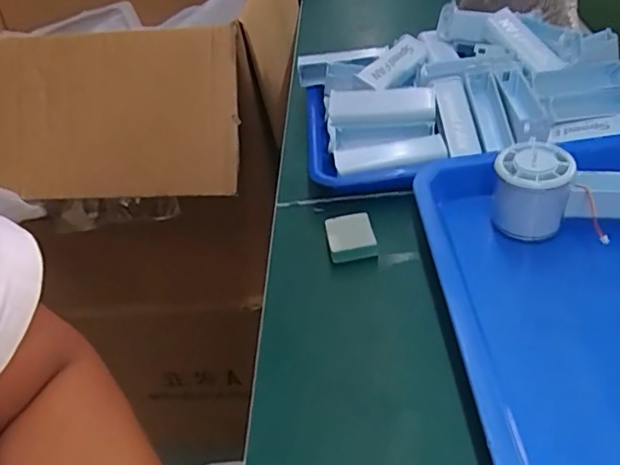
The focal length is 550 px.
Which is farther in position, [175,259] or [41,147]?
[175,259]

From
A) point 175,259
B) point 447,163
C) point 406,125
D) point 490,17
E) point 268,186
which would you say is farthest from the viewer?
point 175,259

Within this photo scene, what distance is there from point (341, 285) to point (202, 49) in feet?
1.035

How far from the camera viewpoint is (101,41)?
23.93 inches

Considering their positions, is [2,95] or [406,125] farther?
[2,95]

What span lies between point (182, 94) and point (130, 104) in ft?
0.186

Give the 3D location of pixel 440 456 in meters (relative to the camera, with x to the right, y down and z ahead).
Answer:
(0.076, 0.131, 0.317)

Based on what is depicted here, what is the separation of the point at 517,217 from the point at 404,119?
0.154 m

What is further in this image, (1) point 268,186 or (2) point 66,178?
(1) point 268,186

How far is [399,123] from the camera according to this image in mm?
512

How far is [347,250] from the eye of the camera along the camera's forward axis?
0.430 m

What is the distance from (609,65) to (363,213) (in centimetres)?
27.7

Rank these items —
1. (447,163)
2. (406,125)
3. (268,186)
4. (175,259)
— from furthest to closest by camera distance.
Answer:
1. (175,259)
2. (268,186)
3. (406,125)
4. (447,163)

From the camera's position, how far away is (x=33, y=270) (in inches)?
12.77

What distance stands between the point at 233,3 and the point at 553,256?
23.31 inches

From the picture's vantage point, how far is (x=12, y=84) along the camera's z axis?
0.597 meters

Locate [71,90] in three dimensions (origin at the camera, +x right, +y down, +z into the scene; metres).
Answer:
(-0.248, -0.149, 0.599)

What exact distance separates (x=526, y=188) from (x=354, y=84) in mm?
220

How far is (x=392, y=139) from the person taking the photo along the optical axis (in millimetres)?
515

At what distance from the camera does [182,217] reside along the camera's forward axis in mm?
833

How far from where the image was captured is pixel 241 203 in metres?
0.784

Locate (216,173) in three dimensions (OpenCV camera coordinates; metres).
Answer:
(-0.096, -0.060, 0.577)

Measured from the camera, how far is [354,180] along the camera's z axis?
48.9 cm
